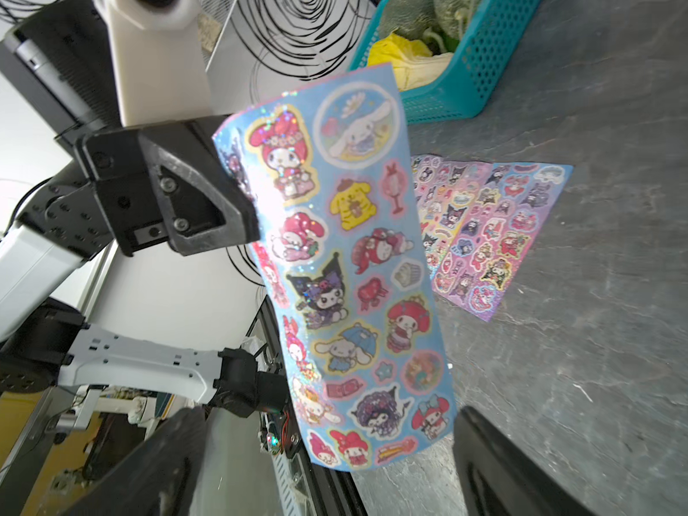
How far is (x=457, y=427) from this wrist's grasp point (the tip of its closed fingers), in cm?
4.2

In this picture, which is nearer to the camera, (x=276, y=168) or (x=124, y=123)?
(x=276, y=168)

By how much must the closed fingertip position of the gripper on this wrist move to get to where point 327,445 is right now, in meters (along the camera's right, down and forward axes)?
(-0.004, 0.039, 0.052)

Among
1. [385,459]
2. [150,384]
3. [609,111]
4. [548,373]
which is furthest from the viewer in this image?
[150,384]

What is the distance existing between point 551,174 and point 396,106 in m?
0.290

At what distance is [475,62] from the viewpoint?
369mm

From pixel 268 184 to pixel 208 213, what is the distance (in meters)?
0.073

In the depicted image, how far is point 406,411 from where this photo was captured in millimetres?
144

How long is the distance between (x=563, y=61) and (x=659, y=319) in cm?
28.9

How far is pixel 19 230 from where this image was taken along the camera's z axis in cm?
22.1

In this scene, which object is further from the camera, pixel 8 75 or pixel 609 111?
pixel 609 111

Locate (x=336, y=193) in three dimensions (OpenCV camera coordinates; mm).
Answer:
(-3, -22, 107)

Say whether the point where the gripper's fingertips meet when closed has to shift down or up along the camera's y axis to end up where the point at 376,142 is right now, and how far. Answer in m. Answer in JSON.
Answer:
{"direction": "up", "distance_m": 0.089}

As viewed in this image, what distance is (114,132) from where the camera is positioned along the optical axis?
0.432 ft

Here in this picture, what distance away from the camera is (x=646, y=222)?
245 millimetres

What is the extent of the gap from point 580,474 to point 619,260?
0.157 metres

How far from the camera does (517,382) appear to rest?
0.895 feet

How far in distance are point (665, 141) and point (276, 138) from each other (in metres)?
0.332

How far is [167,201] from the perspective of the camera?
14.7 centimetres

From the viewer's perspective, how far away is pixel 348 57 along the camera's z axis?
69.0cm

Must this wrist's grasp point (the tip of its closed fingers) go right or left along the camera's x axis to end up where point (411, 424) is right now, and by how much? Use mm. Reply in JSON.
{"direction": "right", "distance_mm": 38}

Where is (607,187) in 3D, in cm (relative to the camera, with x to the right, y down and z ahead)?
(23.6, -5.9, 27.4)

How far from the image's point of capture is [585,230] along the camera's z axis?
0.904 feet

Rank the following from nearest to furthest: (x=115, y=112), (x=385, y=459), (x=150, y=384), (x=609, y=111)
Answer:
(x=385, y=459) → (x=115, y=112) → (x=609, y=111) → (x=150, y=384)

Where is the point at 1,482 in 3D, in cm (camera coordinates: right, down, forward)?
(-70.5, 43.1, 55.1)

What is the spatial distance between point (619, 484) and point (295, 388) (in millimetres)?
233

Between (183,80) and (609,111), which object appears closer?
(183,80)
